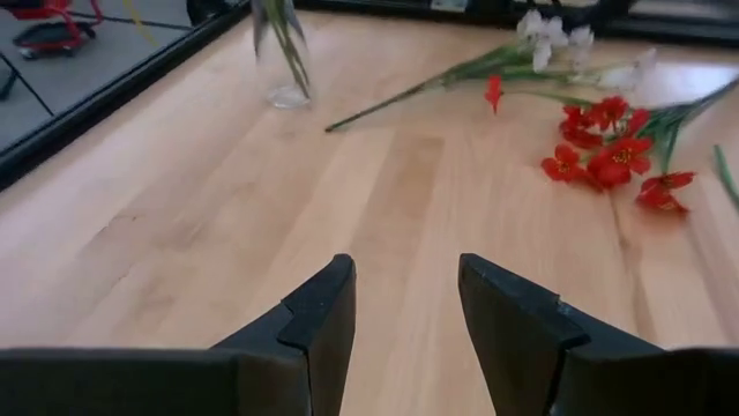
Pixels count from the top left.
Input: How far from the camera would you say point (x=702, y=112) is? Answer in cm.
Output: 38.4
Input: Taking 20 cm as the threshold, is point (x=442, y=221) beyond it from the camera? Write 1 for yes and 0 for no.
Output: 1
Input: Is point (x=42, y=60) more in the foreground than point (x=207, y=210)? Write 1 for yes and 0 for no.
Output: 0
